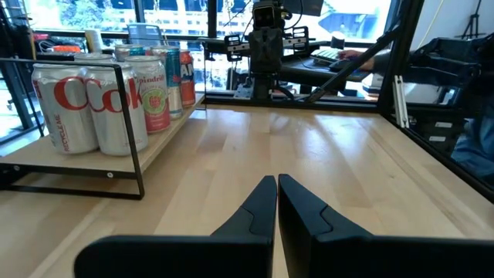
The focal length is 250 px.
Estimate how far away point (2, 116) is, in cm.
263.9
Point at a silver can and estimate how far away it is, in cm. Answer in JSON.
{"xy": [57, 78], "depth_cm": 30.4}
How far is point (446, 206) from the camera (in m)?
0.353
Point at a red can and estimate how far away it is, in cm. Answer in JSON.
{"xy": [187, 85], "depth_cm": 53.5}
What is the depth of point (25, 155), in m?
0.345
